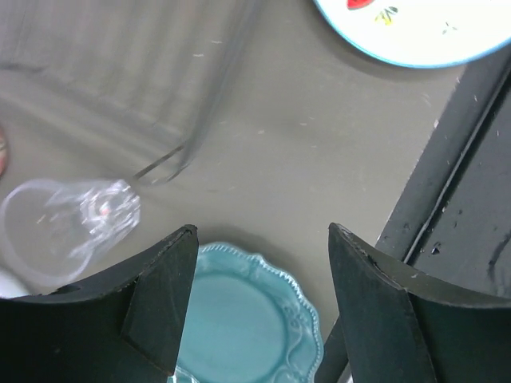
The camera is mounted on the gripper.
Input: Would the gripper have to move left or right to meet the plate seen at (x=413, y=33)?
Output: It's right for the plate seen at (x=413, y=33).
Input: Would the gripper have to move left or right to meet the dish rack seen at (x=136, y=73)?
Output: It's left for the dish rack seen at (x=136, y=73).
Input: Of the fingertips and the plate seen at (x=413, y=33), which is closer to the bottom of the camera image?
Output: The fingertips are nearer the bottom of the camera image than the plate seen at (x=413, y=33).
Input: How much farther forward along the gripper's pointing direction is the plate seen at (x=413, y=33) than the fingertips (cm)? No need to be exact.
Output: 18 cm ahead.
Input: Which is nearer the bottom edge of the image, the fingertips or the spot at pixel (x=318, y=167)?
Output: The fingertips are closer to the bottom edge than the spot at pixel (x=318, y=167).
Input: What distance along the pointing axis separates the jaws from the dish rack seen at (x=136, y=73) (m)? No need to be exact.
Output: Roughly 0.20 m ahead of the tips.
